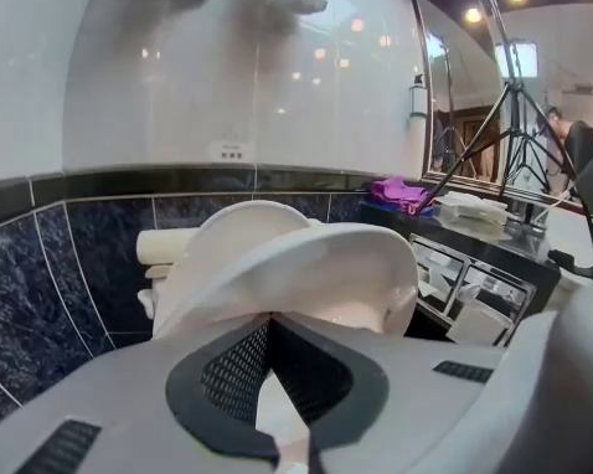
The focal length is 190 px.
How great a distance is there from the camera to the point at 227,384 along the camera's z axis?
68 mm

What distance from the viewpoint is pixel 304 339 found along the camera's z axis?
0.270 feet

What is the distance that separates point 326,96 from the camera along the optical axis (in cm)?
42.4

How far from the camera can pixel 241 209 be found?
251mm

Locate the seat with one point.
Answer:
(310, 262)

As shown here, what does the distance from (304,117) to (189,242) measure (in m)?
0.404

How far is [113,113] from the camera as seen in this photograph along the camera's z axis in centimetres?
22.6

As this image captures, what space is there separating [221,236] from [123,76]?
0.416m

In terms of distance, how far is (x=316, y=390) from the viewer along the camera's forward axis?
0.075 meters

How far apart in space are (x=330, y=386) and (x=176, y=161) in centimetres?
43.4

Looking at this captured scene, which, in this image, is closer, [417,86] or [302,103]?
[302,103]

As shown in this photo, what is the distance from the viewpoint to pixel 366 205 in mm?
579

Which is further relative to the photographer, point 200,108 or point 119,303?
point 119,303

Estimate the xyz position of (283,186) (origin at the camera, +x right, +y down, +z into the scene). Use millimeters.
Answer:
(-31, -126, 459)

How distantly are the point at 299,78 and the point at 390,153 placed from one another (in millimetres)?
393

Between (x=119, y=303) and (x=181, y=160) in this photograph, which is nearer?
(x=181, y=160)

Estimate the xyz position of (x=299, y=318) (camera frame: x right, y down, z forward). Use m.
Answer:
(0.003, 0.046, 0.105)

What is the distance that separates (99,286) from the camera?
1.072 ft
